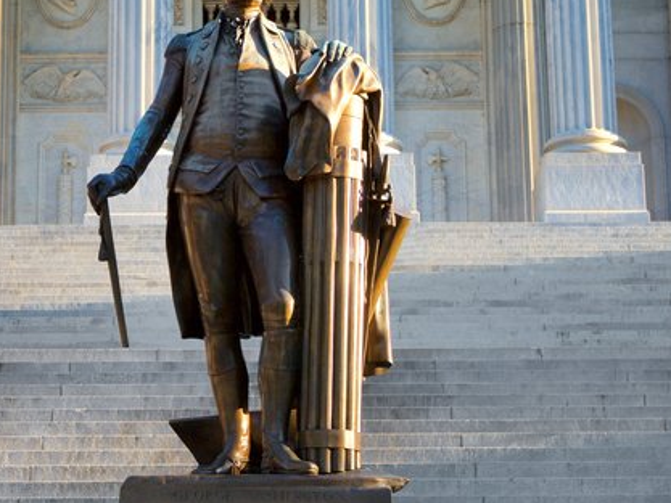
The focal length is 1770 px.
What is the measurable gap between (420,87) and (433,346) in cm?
1443

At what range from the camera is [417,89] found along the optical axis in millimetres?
30954

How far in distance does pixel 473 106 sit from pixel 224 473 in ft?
78.1

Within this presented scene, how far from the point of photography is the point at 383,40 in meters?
24.6

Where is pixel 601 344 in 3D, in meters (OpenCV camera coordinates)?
(2.36, 0.83, 15.94)

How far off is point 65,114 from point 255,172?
2335cm

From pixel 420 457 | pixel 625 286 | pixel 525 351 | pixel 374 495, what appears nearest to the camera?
pixel 374 495

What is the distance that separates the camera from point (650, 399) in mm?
14206

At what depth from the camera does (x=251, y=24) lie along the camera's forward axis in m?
8.03

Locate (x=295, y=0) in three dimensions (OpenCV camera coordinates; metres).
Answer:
(-0.71, -4.42, 31.38)

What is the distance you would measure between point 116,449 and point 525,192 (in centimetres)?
1727

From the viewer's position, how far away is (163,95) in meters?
8.07

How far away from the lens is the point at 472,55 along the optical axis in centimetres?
3114

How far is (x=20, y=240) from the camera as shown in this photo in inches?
816

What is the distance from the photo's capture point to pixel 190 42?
8.10m

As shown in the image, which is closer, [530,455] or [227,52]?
[227,52]

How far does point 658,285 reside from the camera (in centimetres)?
1933

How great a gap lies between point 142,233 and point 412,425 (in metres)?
8.24

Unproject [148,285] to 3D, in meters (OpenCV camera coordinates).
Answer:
(-2.04, 0.37, 19.30)

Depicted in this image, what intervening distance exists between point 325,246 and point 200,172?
2.16 ft

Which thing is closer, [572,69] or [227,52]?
[227,52]

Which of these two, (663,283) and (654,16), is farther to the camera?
(654,16)

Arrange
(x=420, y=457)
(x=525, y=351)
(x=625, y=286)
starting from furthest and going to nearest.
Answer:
1. (x=625, y=286)
2. (x=525, y=351)
3. (x=420, y=457)
